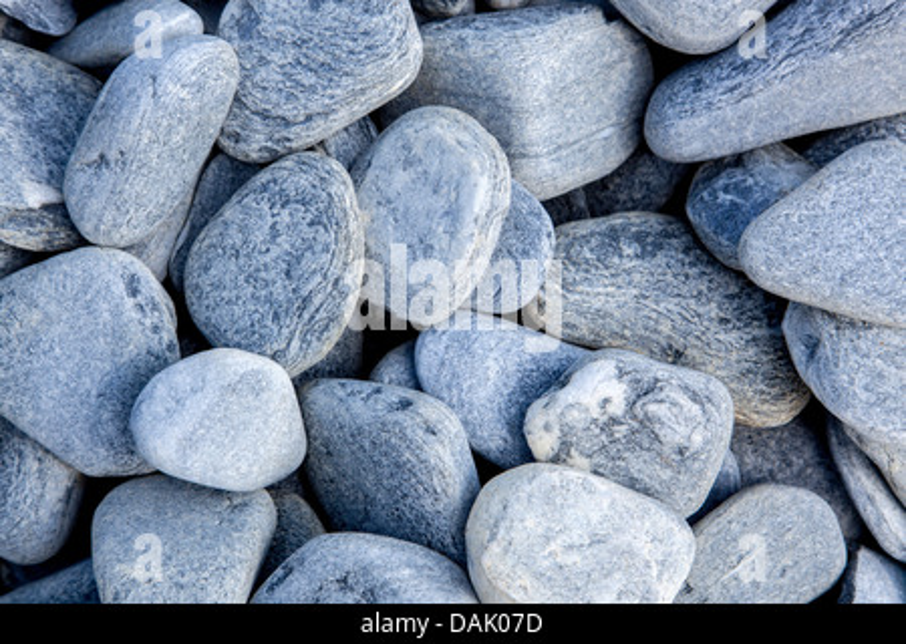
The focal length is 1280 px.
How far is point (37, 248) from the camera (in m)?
0.496
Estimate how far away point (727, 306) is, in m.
0.528
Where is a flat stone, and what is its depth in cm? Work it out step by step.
Pixel: (671, 308)
Opposite edges: (558, 246), (808, 391)
Apparent size = √((808 - 558)² + (391 - 246)²) = 289 px
True size ≈ 12.0 cm
Depth = focal length × true size / apparent size = 1280 × 12.0 / 289 = 53.1 cm
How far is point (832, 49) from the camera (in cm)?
48.9
